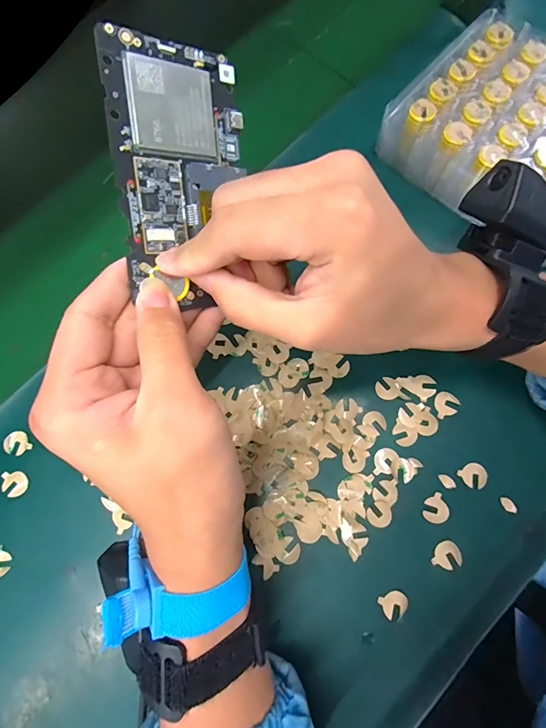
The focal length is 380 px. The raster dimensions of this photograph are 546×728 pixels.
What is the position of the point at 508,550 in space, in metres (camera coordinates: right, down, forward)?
(0.158, 0.126, 0.256)

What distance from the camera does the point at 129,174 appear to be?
17.8cm

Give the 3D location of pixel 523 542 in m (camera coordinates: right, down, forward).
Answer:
(0.169, 0.121, 0.257)

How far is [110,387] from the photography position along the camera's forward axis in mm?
171

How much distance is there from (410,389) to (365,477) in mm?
73

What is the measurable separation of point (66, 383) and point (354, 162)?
14.9 centimetres

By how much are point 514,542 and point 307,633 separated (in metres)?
0.151

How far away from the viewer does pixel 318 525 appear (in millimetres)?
265

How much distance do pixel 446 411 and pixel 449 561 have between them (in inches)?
3.98

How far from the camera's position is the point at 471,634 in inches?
9.60

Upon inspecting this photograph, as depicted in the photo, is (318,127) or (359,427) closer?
(359,427)

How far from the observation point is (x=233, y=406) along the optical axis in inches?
11.27

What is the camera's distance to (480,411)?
11.00 inches

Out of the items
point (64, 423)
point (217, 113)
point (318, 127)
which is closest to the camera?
point (64, 423)

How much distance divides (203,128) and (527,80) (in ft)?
0.874

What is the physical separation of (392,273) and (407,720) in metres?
0.268

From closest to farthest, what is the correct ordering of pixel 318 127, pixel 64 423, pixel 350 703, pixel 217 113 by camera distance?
pixel 64 423 < pixel 217 113 < pixel 350 703 < pixel 318 127

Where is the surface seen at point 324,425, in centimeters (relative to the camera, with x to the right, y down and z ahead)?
(3.8, 4.5, 28.1)

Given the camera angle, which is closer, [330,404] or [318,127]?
[330,404]

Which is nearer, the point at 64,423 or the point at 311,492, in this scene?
the point at 64,423

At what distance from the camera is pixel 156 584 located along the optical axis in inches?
6.87

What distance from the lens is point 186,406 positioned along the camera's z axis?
16.1 centimetres

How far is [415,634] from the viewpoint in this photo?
246mm
